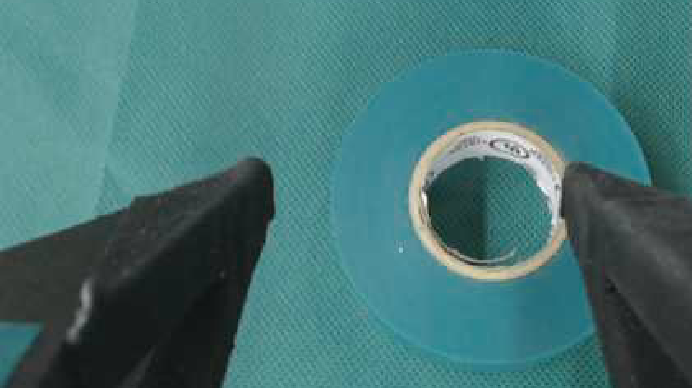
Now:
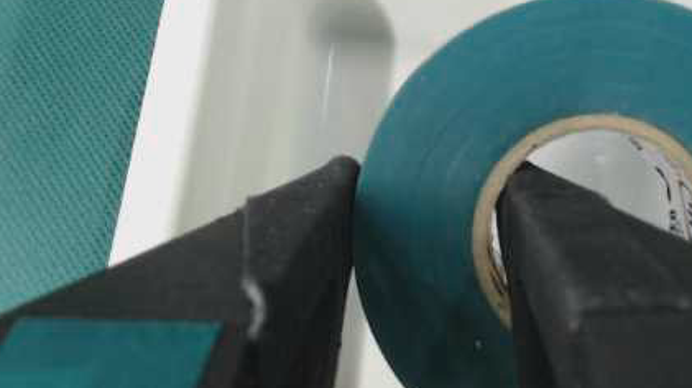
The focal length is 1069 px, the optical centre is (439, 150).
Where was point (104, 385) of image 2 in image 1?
on the gripper
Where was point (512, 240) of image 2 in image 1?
on the gripper
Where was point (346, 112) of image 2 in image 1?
out of view
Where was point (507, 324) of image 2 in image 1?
on the gripper
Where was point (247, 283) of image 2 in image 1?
on the gripper
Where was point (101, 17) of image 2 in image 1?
out of view
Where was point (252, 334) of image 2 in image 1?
on the gripper
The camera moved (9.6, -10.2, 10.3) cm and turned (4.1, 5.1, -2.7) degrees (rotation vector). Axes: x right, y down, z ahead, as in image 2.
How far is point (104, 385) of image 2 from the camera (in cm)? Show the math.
Same point in image 1: it moves with the camera, so can't triangulate
Depth by eye ≈ 7.8 cm
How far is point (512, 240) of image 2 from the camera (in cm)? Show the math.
Same point in image 1: it moves with the camera, so can't triangulate
Depth by eye ≈ 12.7 cm
